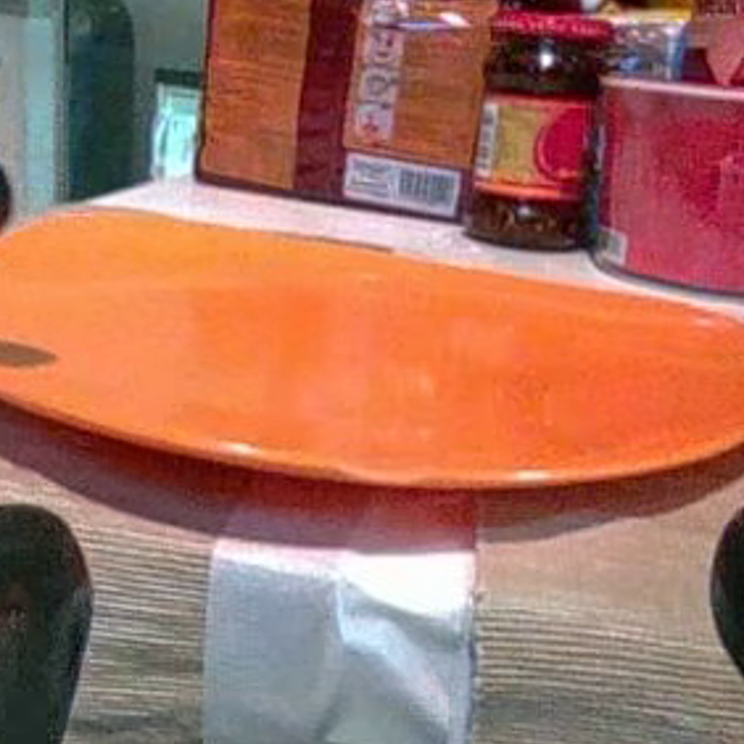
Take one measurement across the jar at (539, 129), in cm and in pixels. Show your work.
Physical size ≈ 5.4 cm
Opposite edges: (481, 121), (588, 137)
Apparent size = √((588 - 481)² + (137 - 121)²) = 108 px
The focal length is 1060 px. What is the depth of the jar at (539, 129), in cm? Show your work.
Depth = focal length · physical size / apparent size = 1060 · 5.4 / 108 = 53.0 cm
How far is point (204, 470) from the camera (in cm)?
21.6
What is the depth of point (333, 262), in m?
0.378
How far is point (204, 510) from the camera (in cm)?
20.2
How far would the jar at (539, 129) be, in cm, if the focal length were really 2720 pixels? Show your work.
Depth = focal length · physical size / apparent size = 2720 · 5.4 / 108 = 136.0 cm
